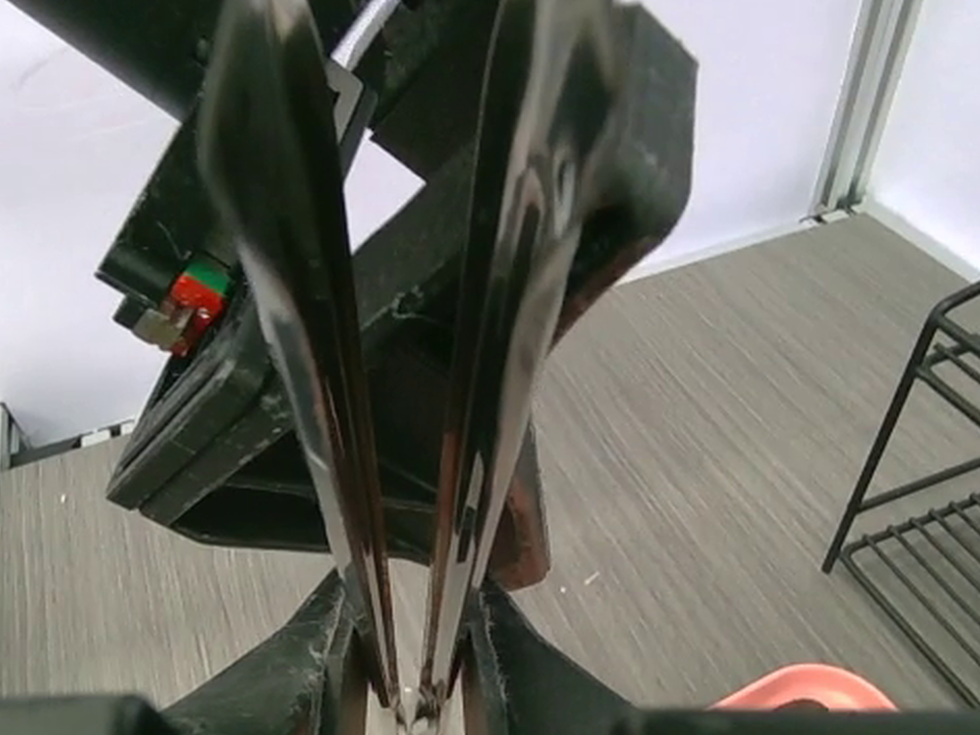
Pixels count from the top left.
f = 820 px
Query: How far sideways must you move the gripper to be aligned with the pink tray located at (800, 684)?
Result: The horizontal offset in the image from the tool tip to the pink tray is 17.6 cm to the right.
Query: Given the gripper's current pointing direction, how far ahead of the fingertips is the pink tray?
Result: The pink tray lies ahead of the gripper tips, along the gripper axis, by 9.5 cm.
